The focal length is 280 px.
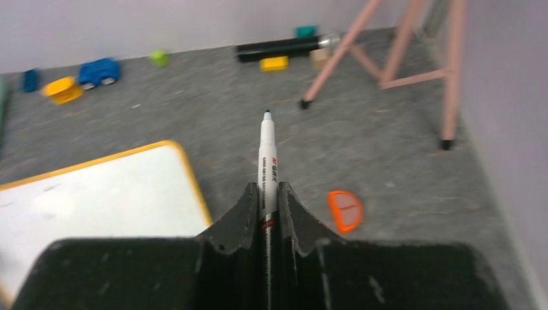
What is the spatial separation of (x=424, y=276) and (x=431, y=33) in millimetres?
698

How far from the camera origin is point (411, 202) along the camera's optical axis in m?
0.447

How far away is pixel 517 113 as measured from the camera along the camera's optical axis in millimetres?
409

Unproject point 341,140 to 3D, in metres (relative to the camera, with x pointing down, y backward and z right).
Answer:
(-0.029, -0.511, 0.126)

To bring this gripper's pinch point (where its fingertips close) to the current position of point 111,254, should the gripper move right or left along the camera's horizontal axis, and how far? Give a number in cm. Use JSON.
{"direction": "left", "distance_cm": 1.8}

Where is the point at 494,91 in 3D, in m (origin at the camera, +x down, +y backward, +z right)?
(-0.105, -0.447, 0.359)

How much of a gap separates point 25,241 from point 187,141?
11.06 inches

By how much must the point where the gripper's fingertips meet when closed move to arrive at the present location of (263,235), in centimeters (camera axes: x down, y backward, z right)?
(1.4, 3.9, -0.2)

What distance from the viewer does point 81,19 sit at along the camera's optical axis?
585 mm

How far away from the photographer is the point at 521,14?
0.383m

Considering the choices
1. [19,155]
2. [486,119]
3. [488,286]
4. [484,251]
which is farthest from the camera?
[19,155]

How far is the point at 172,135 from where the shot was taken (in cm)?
55.9

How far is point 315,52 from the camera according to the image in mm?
583

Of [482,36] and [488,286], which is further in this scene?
[482,36]

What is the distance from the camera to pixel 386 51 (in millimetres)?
593

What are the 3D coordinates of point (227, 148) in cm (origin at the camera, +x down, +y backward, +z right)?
(-1.4, -53.0, -8.6)

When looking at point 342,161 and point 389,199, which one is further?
point 342,161

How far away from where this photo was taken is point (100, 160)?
0.342m

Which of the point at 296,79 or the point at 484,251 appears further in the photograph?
the point at 296,79

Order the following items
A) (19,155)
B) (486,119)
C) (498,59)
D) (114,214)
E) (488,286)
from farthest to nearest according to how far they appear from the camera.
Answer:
(19,155) → (486,119) → (498,59) → (114,214) → (488,286)

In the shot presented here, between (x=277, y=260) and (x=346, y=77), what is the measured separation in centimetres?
53.5

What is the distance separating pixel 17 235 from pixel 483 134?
72.2 centimetres

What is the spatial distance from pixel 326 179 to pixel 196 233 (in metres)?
0.230

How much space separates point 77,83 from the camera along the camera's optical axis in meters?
0.629

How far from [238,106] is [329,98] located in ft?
0.601

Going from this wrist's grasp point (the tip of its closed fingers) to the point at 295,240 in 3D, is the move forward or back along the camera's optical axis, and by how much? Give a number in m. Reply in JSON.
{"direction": "back", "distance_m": 0.075}

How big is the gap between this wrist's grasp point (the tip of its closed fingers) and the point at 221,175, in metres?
0.368
